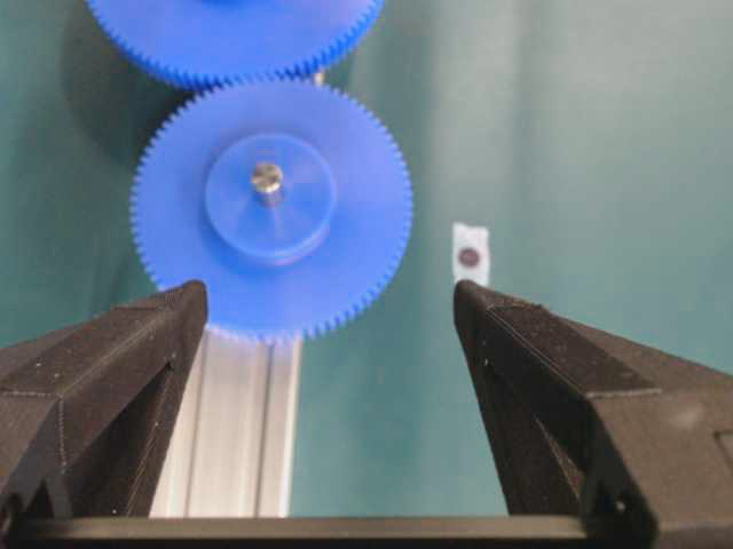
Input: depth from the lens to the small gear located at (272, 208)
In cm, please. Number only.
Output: 30.2
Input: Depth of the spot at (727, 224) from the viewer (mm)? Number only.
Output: 369
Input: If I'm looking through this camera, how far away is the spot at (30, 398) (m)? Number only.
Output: 0.092
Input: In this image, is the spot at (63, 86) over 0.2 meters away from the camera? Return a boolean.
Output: True
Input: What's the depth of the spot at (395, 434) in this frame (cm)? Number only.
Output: 33.6
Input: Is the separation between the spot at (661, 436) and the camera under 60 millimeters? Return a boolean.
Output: False
